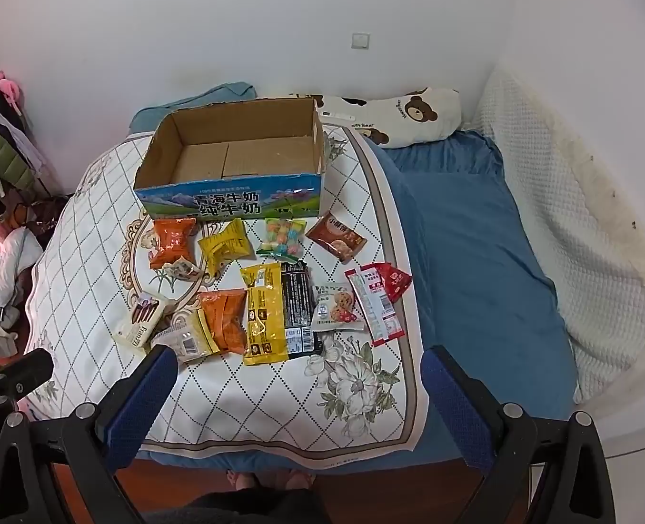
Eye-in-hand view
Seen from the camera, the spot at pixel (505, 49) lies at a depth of 1104 mm.
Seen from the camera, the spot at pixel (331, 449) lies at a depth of 413 mm.
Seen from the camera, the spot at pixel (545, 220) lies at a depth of 1005 mm.
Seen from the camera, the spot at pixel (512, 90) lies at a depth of 1071 mm.
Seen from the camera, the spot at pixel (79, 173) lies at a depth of 1593 mm.
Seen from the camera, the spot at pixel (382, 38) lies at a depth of 1176 mm.
